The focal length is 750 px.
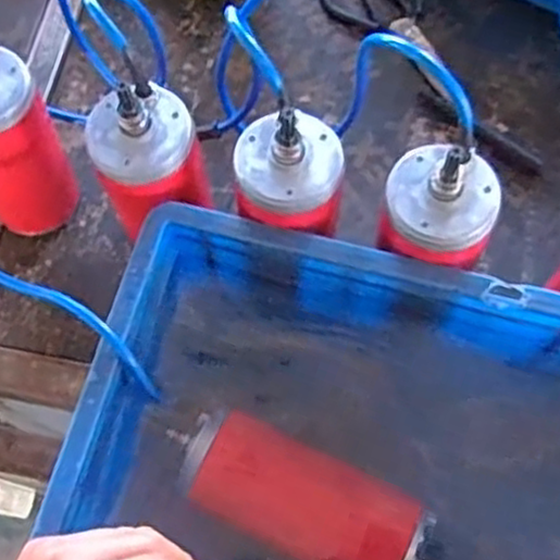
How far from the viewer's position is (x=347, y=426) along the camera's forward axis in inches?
21.05

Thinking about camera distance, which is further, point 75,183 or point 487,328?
point 75,183

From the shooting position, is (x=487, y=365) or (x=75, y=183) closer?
(x=487, y=365)

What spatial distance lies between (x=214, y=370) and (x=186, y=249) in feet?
0.30

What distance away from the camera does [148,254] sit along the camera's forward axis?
503mm

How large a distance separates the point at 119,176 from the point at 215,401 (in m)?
0.17

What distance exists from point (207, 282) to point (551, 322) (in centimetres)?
24.1

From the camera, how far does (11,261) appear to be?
0.66m

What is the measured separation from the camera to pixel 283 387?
0.53 metres

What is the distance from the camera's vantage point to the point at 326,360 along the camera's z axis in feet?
1.76

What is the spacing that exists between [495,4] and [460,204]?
0.36 metres

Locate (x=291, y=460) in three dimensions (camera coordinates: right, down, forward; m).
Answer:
(0.008, 0.129, 0.532)

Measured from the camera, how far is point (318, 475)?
1.747 ft

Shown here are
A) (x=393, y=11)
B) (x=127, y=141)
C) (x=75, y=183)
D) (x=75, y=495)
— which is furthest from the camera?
(x=393, y=11)

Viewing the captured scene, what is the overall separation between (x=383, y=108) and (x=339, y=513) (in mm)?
372

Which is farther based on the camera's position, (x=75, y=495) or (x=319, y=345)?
(x=319, y=345)

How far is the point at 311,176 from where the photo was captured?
493 millimetres

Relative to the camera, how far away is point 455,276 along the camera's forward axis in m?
0.50

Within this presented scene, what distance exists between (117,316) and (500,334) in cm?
26.7

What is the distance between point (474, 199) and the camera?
1.587 ft

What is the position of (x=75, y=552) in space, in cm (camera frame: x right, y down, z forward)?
(-10.5, 14.0, 37.8)

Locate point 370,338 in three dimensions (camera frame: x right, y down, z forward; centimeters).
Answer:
(6.5, 4.2, 53.8)

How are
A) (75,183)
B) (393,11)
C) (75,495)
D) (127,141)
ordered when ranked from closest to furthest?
1. (75,495)
2. (127,141)
3. (75,183)
4. (393,11)
